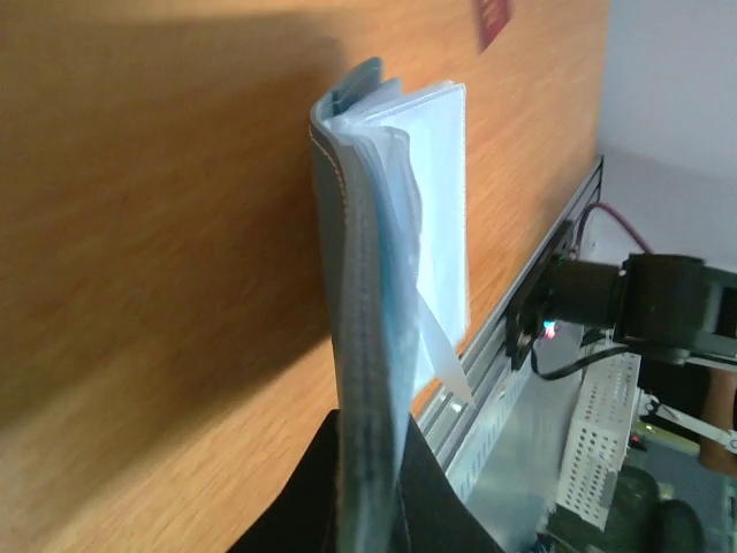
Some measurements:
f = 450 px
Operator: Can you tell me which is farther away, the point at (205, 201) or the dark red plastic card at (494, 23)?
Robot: dark red plastic card at (494, 23)
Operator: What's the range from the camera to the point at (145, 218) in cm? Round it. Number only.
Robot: 11
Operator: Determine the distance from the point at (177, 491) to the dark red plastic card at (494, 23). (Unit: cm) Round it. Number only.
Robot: 28
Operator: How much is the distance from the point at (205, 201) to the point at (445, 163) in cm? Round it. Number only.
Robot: 7
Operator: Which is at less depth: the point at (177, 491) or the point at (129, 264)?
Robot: point at (129, 264)
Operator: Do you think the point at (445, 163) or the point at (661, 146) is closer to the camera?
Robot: point at (445, 163)
